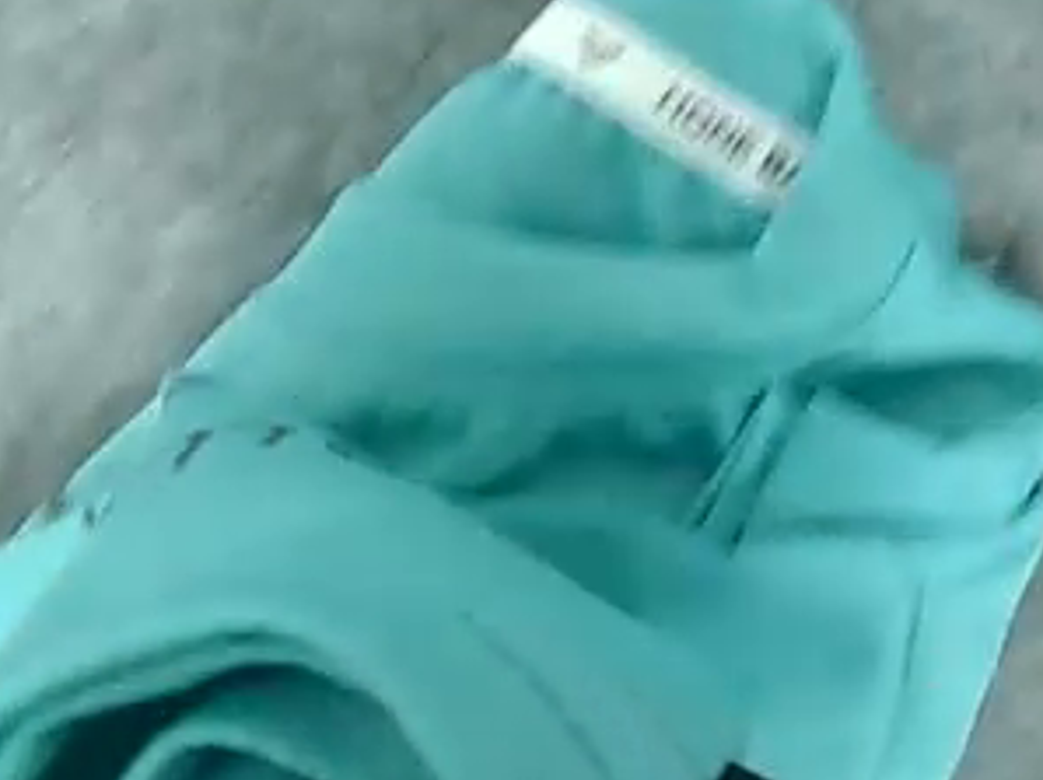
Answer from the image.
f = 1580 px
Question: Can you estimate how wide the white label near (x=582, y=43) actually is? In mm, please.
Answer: 11mm

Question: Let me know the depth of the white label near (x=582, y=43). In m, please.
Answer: 0.202m

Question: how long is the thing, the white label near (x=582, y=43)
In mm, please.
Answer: 39mm

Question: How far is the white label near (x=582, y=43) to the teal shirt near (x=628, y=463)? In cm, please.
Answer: 5.6cm

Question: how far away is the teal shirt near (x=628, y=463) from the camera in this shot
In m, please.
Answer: 0.189m

